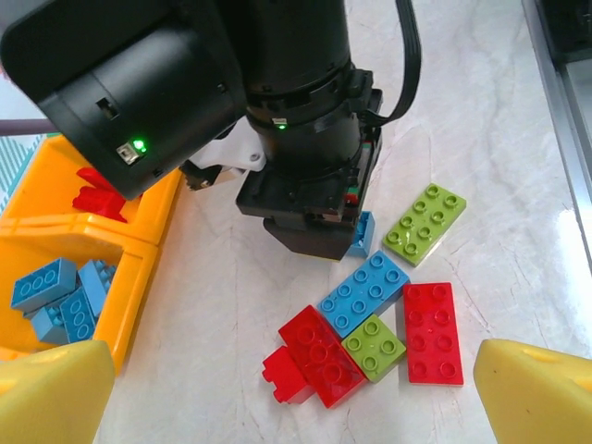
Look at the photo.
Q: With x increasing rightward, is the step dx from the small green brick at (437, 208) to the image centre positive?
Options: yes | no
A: no
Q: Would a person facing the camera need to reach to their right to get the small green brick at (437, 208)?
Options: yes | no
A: no
